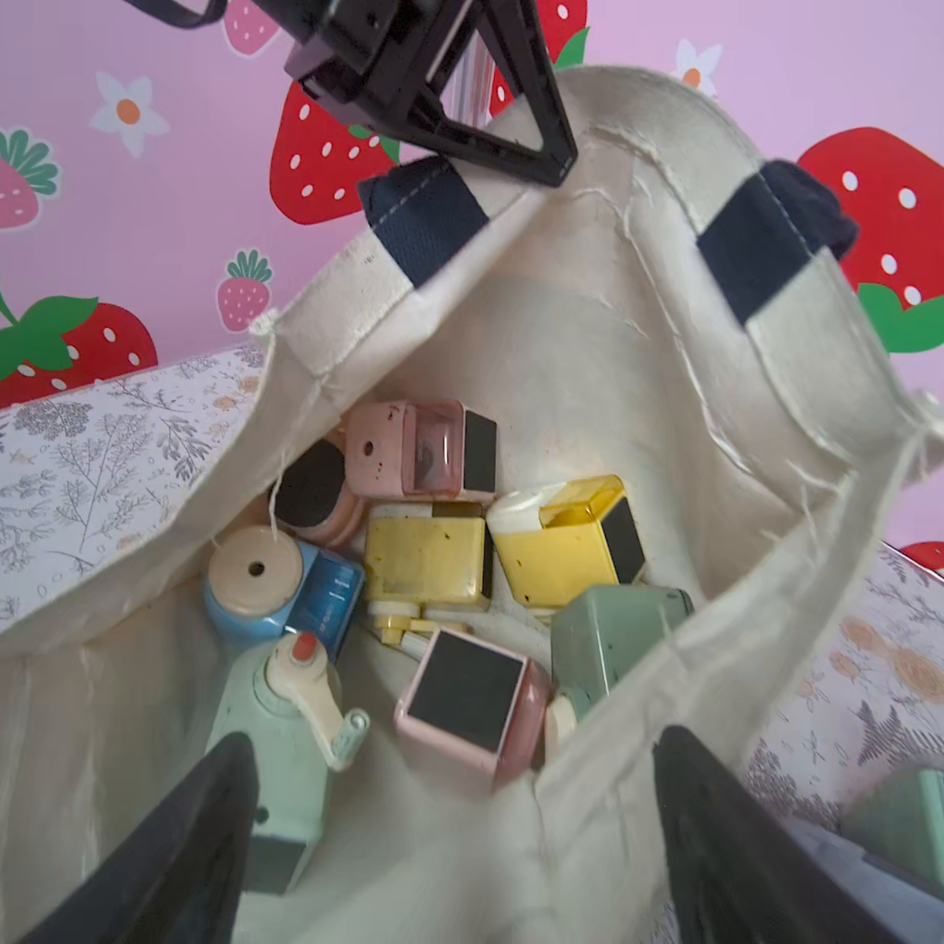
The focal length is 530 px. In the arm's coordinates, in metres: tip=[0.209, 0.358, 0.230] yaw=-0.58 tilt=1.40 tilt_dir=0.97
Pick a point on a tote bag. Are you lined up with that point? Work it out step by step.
Tote bag: at (604, 366)
Going straight down, the gripper lands: below the image
Error right in the image ≈ 0.080 m
Error up in the image ≈ 0.206 m
Image right, in the arm's axes = (cos(yaw), sin(yaw)) = (cos(-0.58), sin(-0.58)) = (0.836, -0.548)
Image up, in the arm's axes = (-sin(yaw), cos(yaw)) = (0.548, 0.836)
Move = error right × image right + error up × image up = 0.080 × (0.836, -0.548) + 0.206 × (0.548, 0.836) = (0.180, 0.128) m
Goal = tip + move = (0.209, 0.358) + (0.180, 0.128) = (0.389, 0.486) m
Length of the move = √(0.180² + 0.128²) = 0.221 m
Lined up (within 0.02 m)? 0.221 ≥ 0.02, so no
